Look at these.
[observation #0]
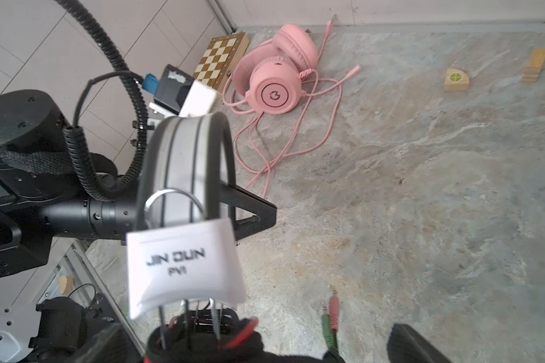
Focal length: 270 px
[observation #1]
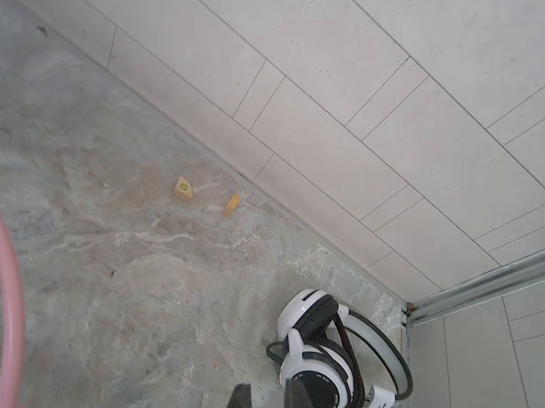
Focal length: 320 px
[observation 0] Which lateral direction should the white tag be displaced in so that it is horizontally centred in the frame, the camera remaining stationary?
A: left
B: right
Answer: B
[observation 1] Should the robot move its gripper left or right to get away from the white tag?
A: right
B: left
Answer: B
